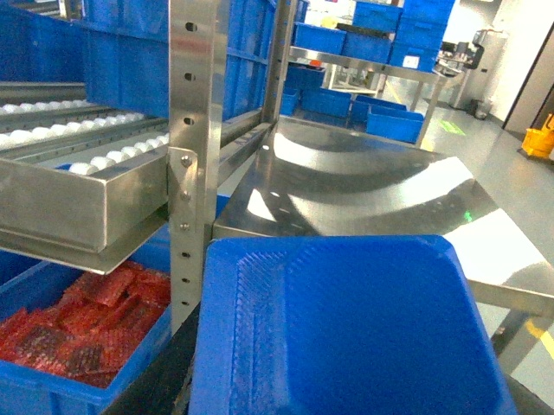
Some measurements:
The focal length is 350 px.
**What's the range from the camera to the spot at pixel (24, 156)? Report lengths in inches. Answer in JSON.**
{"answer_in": 19.4}

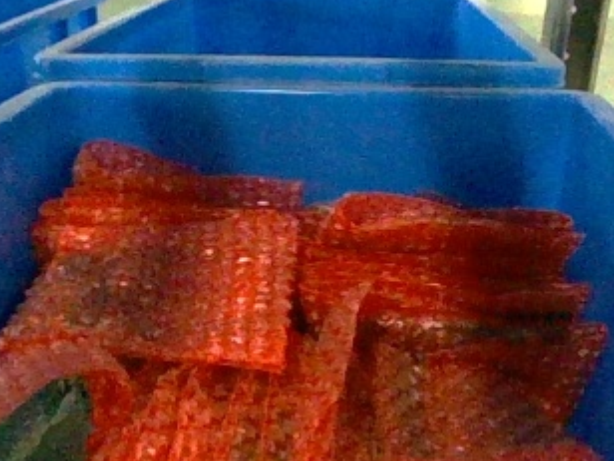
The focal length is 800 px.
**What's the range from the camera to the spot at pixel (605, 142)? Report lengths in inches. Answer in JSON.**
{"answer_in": 16.4}

